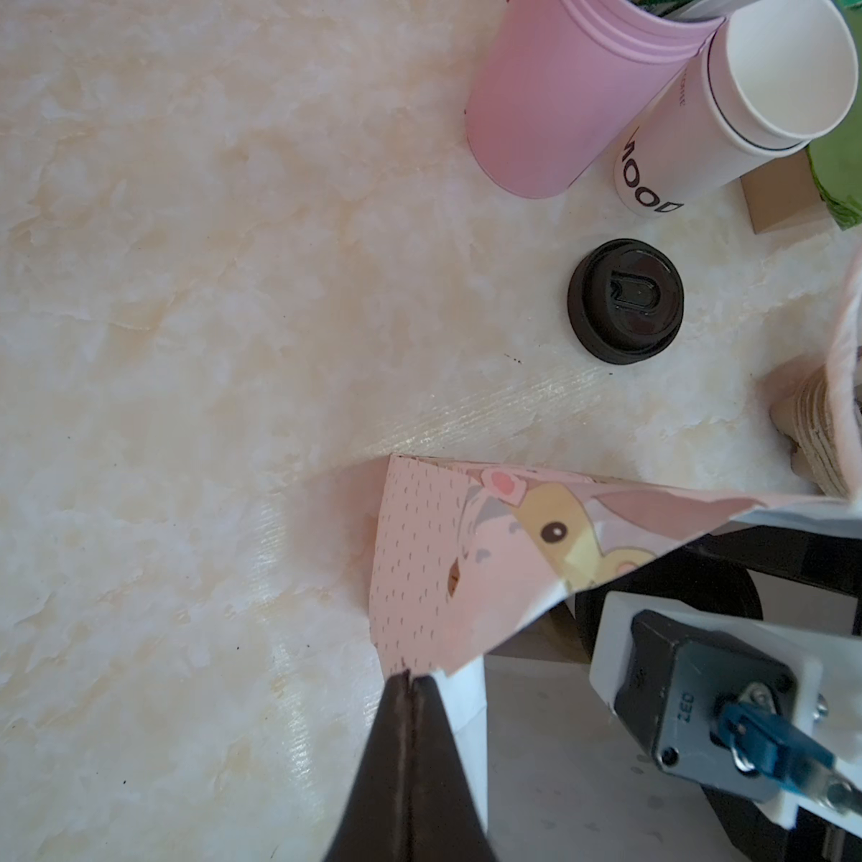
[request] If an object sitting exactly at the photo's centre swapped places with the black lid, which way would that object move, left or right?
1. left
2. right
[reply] 2
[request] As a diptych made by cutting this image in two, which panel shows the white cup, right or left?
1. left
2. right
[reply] 2
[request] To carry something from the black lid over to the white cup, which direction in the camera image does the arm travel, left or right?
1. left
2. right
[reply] 2
